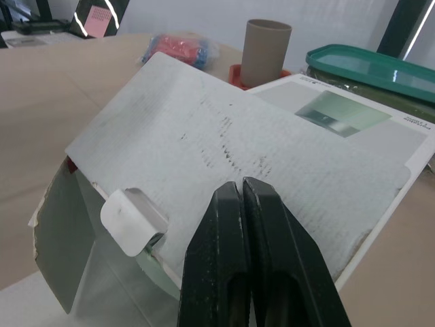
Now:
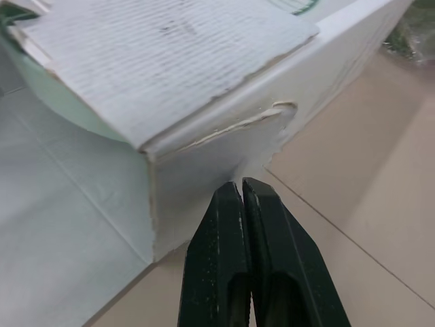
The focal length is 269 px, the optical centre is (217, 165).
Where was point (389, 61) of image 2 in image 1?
[425, 182]
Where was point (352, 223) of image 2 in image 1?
out of view
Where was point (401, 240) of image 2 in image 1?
out of view
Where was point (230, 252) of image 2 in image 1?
on the gripper
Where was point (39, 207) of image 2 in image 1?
out of view
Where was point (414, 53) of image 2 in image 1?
out of view
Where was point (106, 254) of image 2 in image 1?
out of view
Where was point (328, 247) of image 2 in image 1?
out of view
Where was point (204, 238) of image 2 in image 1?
on the gripper
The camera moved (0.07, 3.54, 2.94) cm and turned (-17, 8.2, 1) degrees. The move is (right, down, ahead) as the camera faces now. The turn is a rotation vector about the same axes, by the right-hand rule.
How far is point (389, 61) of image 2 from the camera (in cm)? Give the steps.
Same point in image 1: (425, 182)
Lens distortion: small
Without the rotation = (425, 182) rotated by (17, -8.2, -1) degrees = (373, 100)
Shift in y = 100 - 61 = 39 px
Pixels from centre = 100 - 165 = -65 px
Depth = (focal length · move down - pixels from centre · move ahead) / shift = (269 · 3.54 - (-65) · 2.94) / 39 = (952.26 - (-191.1)) / 39 = 1143.36 / 39 = 29.3 cm
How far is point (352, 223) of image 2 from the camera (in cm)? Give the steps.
Same point in image 1: out of view, so can't triangulate
Estimated depth ≈ 16.0 cm
